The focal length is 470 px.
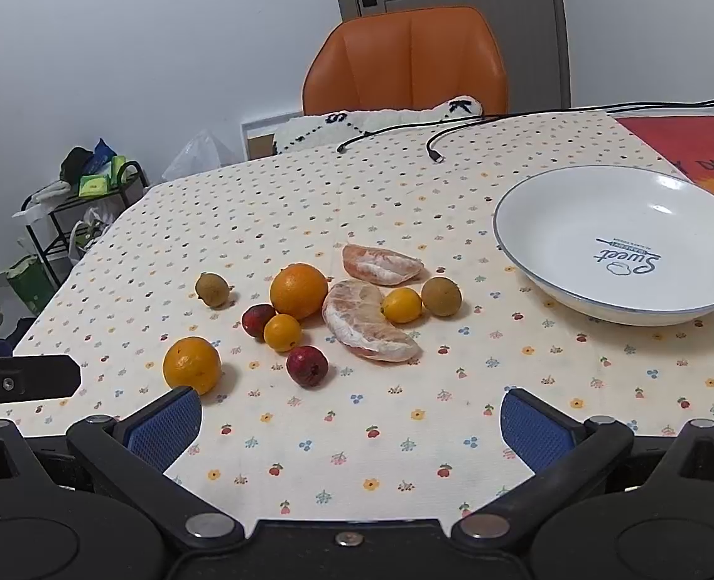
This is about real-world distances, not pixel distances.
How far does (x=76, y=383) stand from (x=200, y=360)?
0.102m

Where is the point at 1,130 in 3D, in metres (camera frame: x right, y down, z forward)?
(-1.760, -0.778, 1.734)

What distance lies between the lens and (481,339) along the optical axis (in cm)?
29.0

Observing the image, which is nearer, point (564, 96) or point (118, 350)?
point (118, 350)

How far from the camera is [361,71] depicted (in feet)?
3.307

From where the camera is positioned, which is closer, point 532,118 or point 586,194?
point 586,194

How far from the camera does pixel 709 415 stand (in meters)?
0.199

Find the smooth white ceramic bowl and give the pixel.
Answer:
(549, 277)

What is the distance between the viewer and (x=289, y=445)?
0.250 metres

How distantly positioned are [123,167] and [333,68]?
1.199 meters

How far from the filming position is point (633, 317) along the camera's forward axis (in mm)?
232

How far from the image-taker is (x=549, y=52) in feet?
5.283

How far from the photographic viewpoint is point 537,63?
1.642 meters

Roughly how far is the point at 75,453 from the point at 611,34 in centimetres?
168.2

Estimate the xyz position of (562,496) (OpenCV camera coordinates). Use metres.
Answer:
(0.032, 0.032, 0.063)

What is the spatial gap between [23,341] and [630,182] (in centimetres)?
60.1

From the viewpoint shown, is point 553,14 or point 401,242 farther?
point 553,14

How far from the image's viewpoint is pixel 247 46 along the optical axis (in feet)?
5.336
